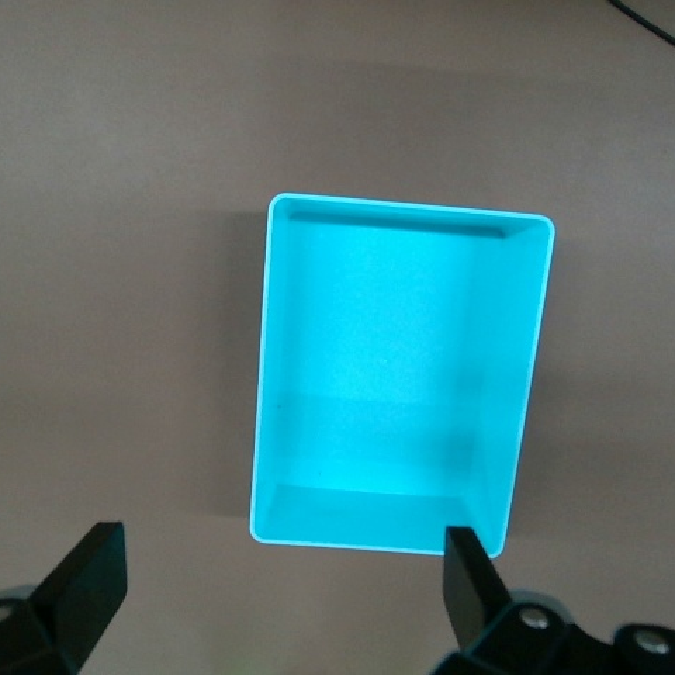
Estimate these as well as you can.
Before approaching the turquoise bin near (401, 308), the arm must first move 9.4 cm to the right and 4.5 cm up.
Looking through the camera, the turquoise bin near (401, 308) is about 56.9 cm away.
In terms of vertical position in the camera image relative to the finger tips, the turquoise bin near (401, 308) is further up.
